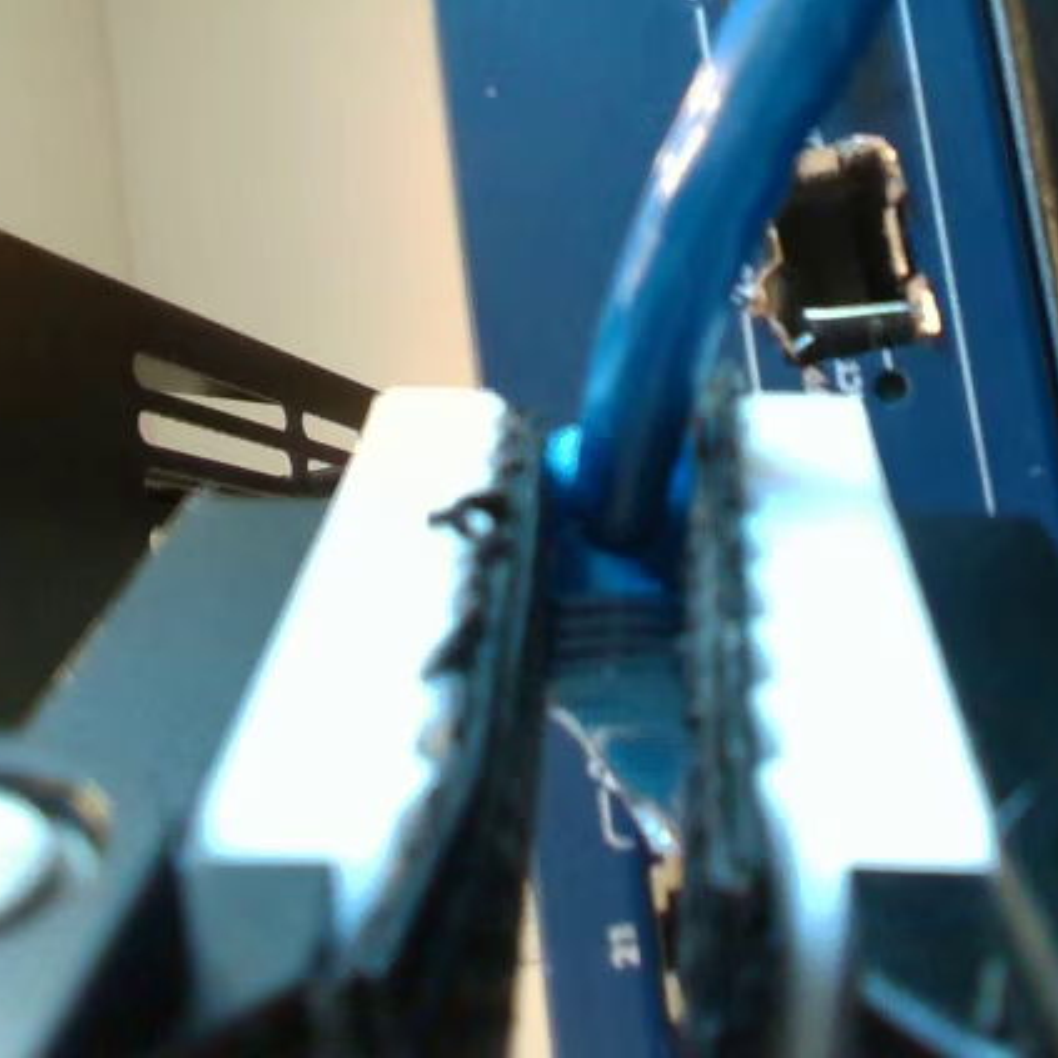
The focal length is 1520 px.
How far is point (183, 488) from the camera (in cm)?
38.7
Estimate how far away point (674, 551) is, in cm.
10.1
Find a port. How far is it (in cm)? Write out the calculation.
Location: (844, 293)
Edge pixels: (764, 268), (903, 234)
Size in the image = sqrt((903 - 764)**2 + (268 - 234)**2) = 143 px
Real size ~ 1.1 cm
Distance = focal length * real size / size in the image = 1520 * 1.1 / 143 = 11.7 cm
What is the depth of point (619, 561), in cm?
10.1
